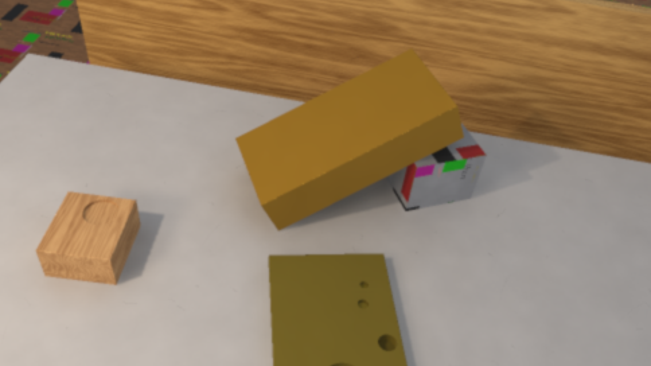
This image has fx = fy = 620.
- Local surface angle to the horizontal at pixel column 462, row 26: 90 deg
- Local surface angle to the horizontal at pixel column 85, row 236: 0 deg
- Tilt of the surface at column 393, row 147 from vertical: 1 deg
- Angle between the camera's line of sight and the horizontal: 43 deg
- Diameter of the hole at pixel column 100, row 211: 3 centimetres
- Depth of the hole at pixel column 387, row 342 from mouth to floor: 1 centimetre
